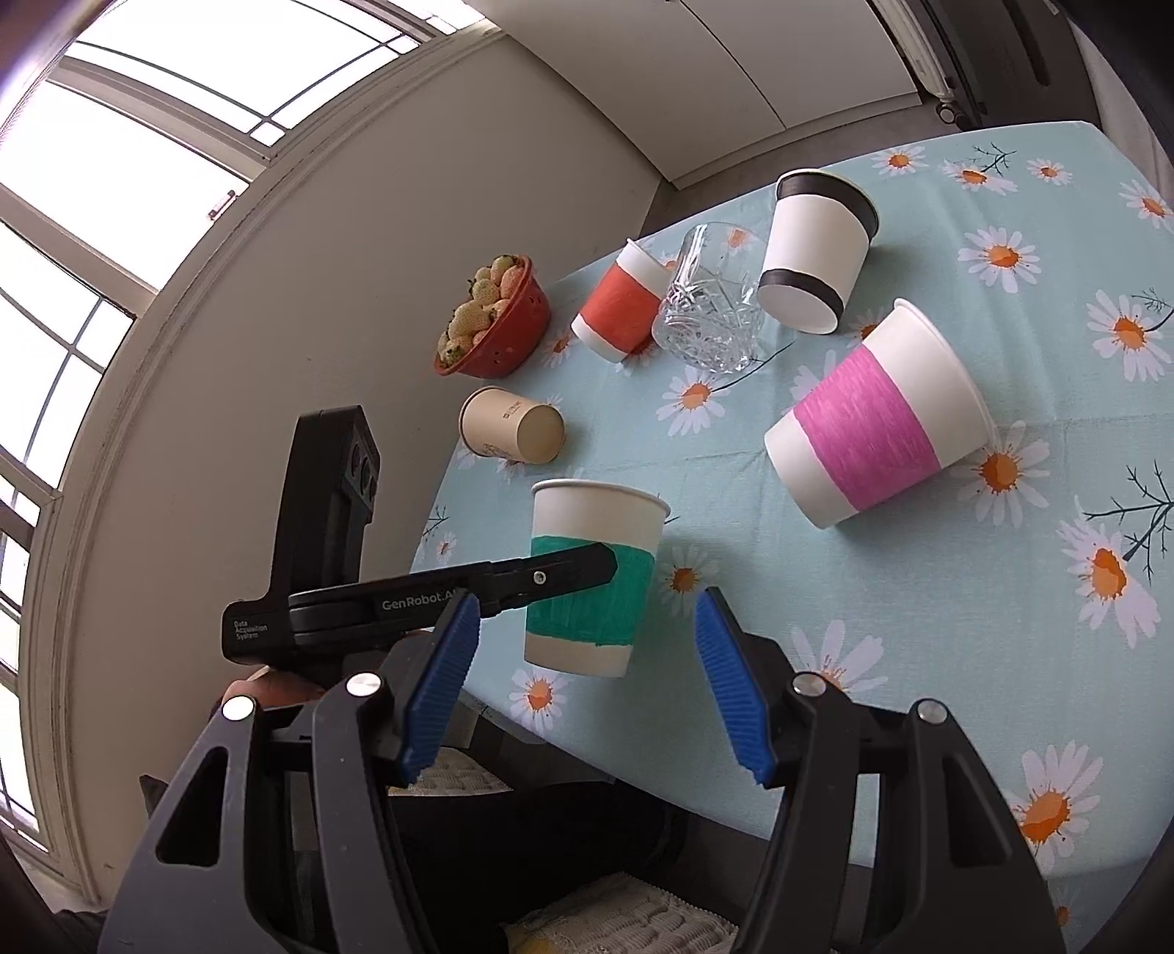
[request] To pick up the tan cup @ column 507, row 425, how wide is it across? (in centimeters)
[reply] 5.7
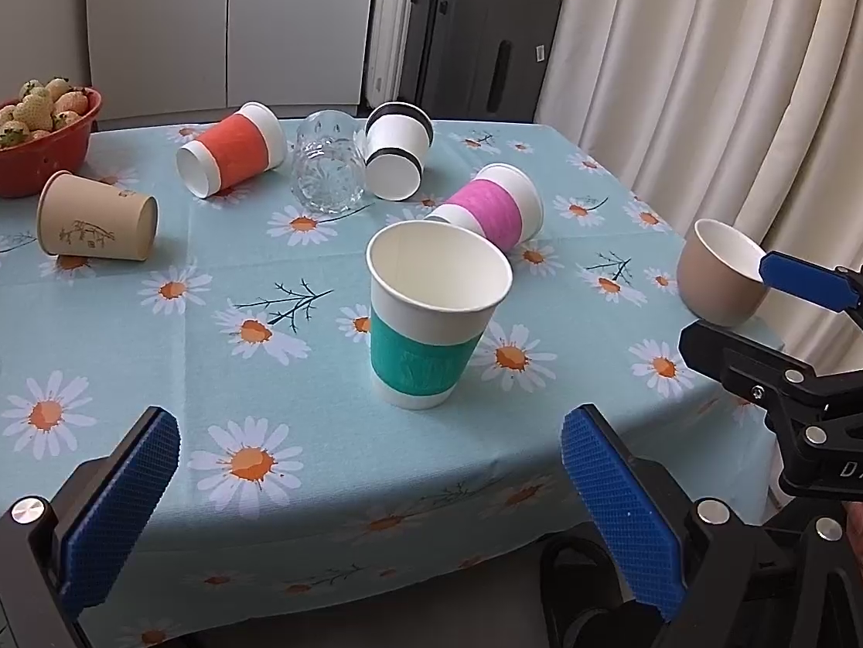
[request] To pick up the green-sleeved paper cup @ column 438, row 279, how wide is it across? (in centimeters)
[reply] 6.2
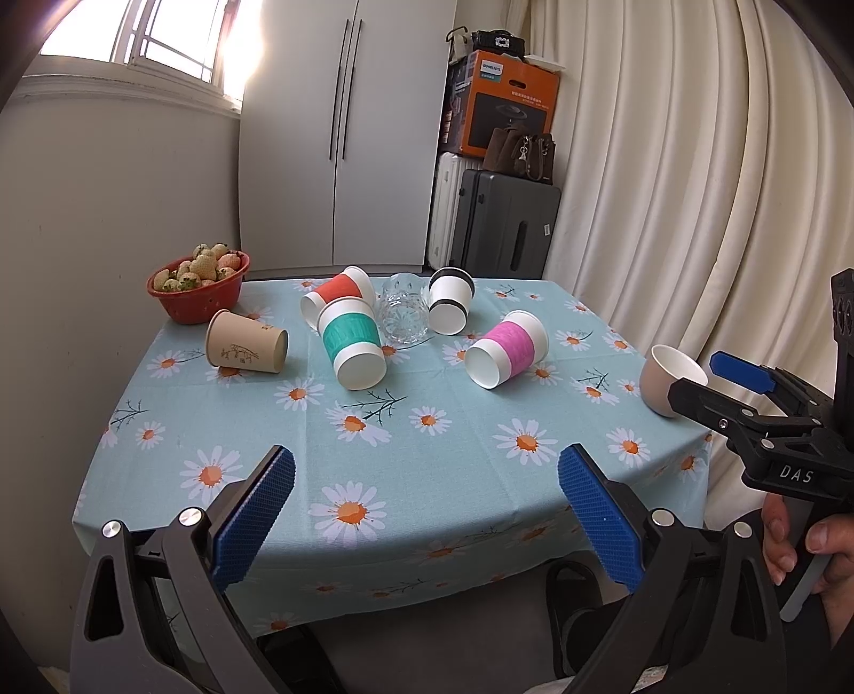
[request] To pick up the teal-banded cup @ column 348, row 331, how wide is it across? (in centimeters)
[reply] 6.0
